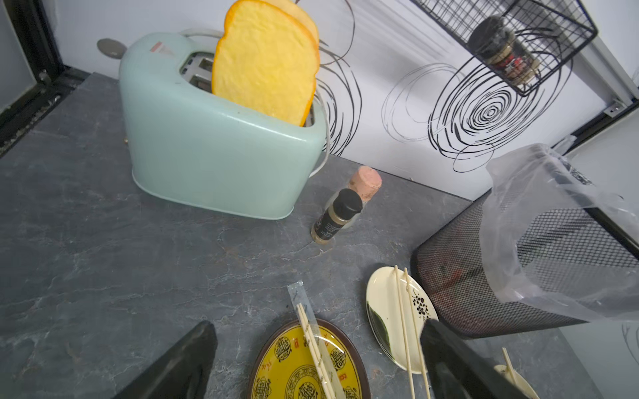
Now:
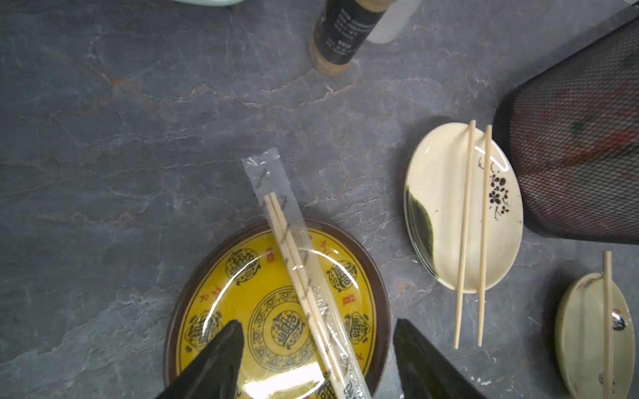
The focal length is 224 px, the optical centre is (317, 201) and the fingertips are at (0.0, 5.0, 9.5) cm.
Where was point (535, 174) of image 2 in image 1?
[436, 294]
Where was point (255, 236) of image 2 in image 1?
[290, 329]
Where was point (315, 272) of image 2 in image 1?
[323, 351]
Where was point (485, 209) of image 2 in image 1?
[415, 317]
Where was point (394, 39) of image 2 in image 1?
[350, 226]
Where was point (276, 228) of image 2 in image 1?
[302, 322]
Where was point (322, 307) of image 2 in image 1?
[329, 373]
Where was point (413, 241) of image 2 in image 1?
[377, 338]
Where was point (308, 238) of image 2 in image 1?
[318, 330]
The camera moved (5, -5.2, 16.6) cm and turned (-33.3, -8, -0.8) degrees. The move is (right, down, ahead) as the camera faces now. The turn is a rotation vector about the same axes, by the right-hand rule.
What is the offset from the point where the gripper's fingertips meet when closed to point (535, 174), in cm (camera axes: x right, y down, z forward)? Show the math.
Same point in image 1: (436, 294)
Lens distortion: small
Without the rotation = (436, 294) rotated by (33.3, 8, 0.8) degrees = (470, 162)
Parallax in x = 470 - 535 = -65 px
Pixels from centre = 470 - 317 = 153 px
Depth = (focal length * move right - pixels from centre * move ahead) / parallax = (224 * 5 - 153 * 16.6) / (-65) = (1120 - 2539.8) / (-65) = -1419.8 / (-65) = 21.8 cm
Right of the camera ≈ 21.3 cm
Down from the camera ≈ -2.5 cm
From the fingertips = (right, down, depth) - fingertips = (21.3, -2.5, 21.8) - (0.0, 5.0, 9.5) = (21.3, -7.5, 12.3) cm
Would closing now pinch that exact spot? no
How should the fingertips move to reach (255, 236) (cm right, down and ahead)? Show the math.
Same point in image 1: (290, 329)
Lens distortion: small
Without the rotation = (290, 329) rotated by (33.3, 8, 0.8) degrees = (323, 186)
Parallax in x = 323 - 255 = 68 px
Pixels from centre = 323 - 317 = 6 px
Depth = (focal length * move right - pixels from centre * move ahead) / parallax = (224 * 5 - 6 * 16.6) / 68 = (1120 - 99.6) / 68 = 1020.4 / 68 = 15.0 cm
Right of the camera ≈ -4.1 cm
Down from the camera ≈ 2.2 cm
From the fingertips = (right, down, depth) - fingertips = (-4.1, 2.2, 15.0) - (0.0, 5.0, 9.5) = (-4.1, -2.8, 5.5) cm
Would closing now pinch that exact spot? no
